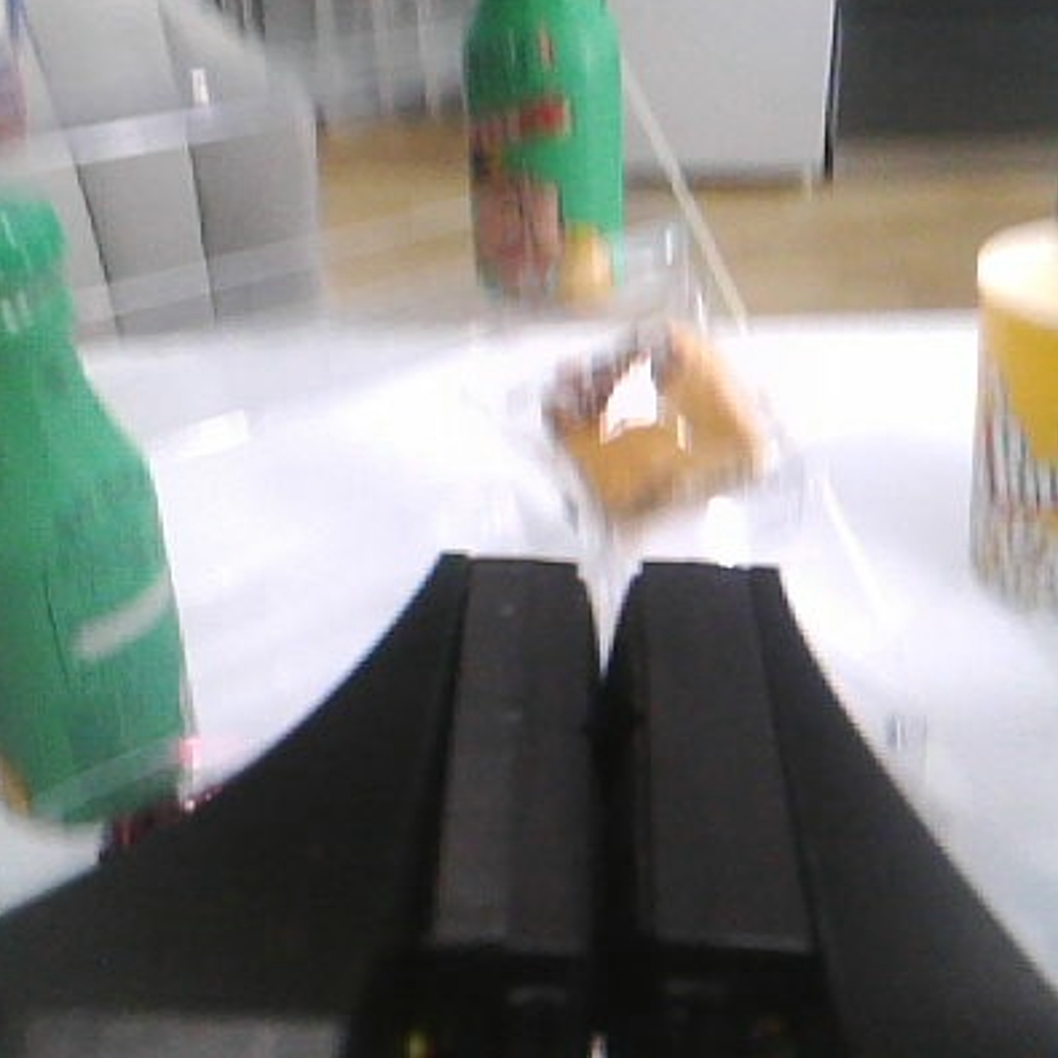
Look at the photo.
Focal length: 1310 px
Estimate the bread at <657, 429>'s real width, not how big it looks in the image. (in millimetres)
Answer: Roughly 73 millimetres.
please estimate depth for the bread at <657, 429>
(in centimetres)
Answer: I'd say 53.2 centimetres.
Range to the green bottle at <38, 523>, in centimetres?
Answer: Estimated at 36.9 centimetres.
